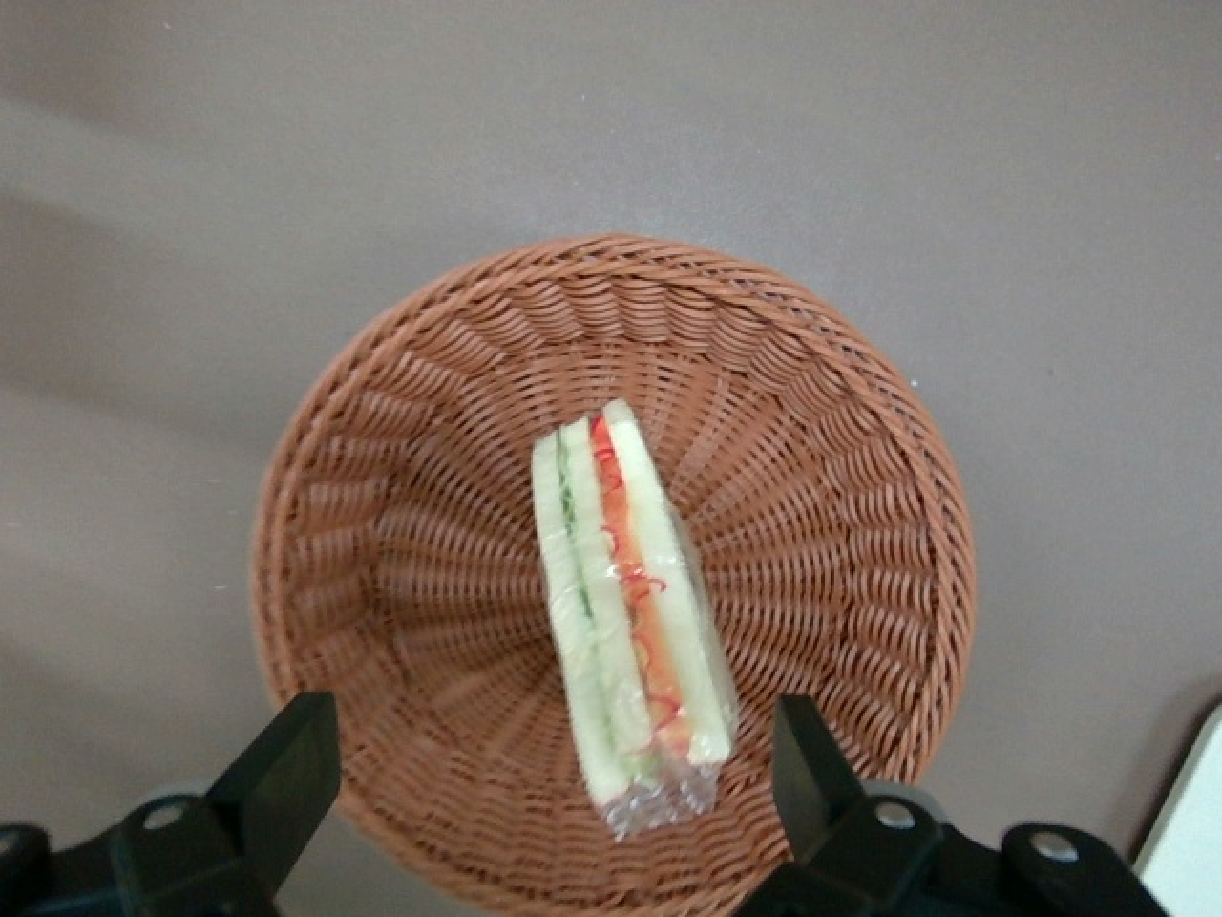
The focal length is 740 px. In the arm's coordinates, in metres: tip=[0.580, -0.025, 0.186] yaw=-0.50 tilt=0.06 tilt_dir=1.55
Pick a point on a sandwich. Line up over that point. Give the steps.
Sandwich: at (621, 593)
Where the gripper would land: (587, 589)
Gap right in the picture ≈ 0.012 m
Gap up in the picture ≈ 0.000 m
Picture right, in the arm's axes = (cos(yaw), sin(yaw)) = (cos(-0.50), sin(-0.50)) = (0.878, -0.479)
Picture up, in the arm's axes = (-sin(yaw), cos(yaw)) = (0.479, 0.878)
Move = gap right × picture right + gap up × picture up = 0.012 × (0.878, -0.479) + 0.000 × (0.479, 0.878) = (0.011, -0.006) m
New position = tip + move = (0.580, -0.025) + (0.011, -0.006) = (0.591, -0.031) m
Distance to move = √(0.011² + (-0.006)²) = 0.013 m
Lined up to begin with (within 0.02 m)? 0.013 < 0.02, so yes
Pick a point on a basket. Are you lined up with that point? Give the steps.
Basket: at (802, 440)
Where the gripper would land: (587, 589)
Gap right in the picture ≈ 0.092 m
Gap up in the picture ≈ 0.045 m
Picture right, in the arm's axes = (cos(yaw), sin(yaw)) = (cos(-0.50), sin(-0.50)) = (0.878, -0.479)
Picture up, in the arm's axes = (-sin(yaw), cos(yaw)) = (0.479, 0.878)
Move = gap right × picture right + gap up × picture up = 0.092 × (0.878, -0.479) + 0.045 × (0.479, 0.878) = (0.102, -0.005) m
New position = tip + move = (0.580, -0.025) + (0.102, -0.005) = (0.682, -0.030) m
Distance to move = √(0.102² + (-0.005)²) = 0.102 m
Lined up (within 0.02 m)? 0.102 ≥ 0.02, so no
